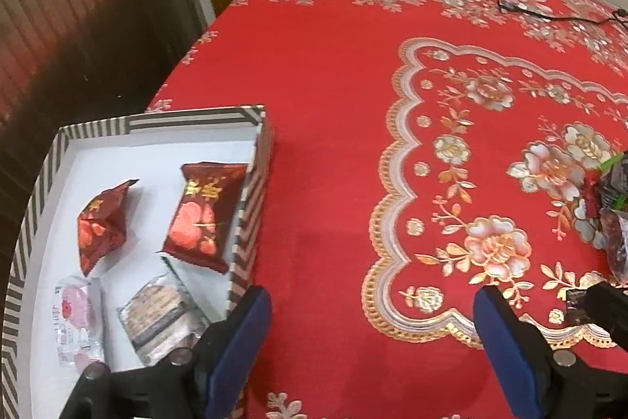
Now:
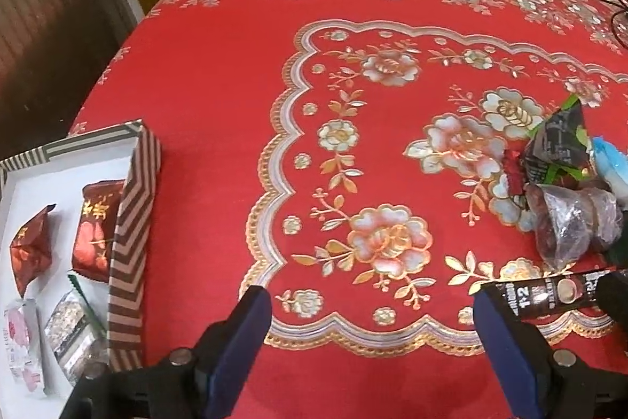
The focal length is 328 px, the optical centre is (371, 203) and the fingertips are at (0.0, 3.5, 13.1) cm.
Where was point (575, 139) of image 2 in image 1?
out of view
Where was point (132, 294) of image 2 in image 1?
[245, 282]
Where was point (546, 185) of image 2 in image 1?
[618, 211]
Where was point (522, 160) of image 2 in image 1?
[597, 189]
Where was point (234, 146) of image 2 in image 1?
[349, 146]
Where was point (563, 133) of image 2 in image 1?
out of view
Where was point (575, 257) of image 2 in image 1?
out of view
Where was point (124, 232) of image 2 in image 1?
[246, 218]
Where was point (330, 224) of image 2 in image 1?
[450, 229]
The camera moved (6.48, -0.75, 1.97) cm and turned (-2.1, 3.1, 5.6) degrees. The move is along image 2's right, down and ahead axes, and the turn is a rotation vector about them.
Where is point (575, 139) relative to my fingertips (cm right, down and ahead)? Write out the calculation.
In image 1: out of view, so can't triangulate
Estimated depth ≈ 17.7 cm
Right of the camera ≈ 13.1 cm
Down from the camera ≈ -4.1 cm
Offset = (right, down, depth) − fingertips = (13.1, -4.1, 17.7) − (0.0, 3.5, 13.1) = (13.1, -7.6, 4.6) cm
Would closing now pinch that exact spot? no
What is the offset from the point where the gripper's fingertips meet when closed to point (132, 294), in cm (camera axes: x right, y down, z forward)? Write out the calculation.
In image 1: (245, 282)
Lens distortion: too large to triangulate
Estimated depth ≈ 15.1 cm
Right of the camera ≈ -14.1 cm
Down from the camera ≈ 5.4 cm
Offset = (right, down, depth) − fingertips = (-14.1, 5.4, 15.1) − (0.0, 3.5, 13.1) = (-14.1, 1.9, 2.0) cm
Would closing now pinch that exact spot? no
